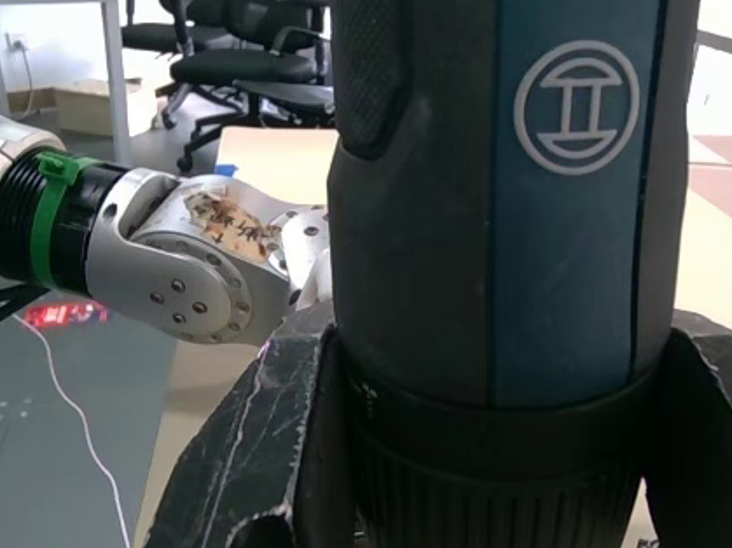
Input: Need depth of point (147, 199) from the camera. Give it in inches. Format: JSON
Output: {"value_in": 10.7}
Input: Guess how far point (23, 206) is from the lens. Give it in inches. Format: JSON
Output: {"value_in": 10.6}
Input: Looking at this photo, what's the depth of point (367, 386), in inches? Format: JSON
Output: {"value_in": 2.9}
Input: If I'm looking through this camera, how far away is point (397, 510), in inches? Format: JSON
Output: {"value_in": 3.1}
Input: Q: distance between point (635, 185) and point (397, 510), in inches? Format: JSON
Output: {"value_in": 1.8}
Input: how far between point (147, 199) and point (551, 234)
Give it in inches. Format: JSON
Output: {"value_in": 9.3}
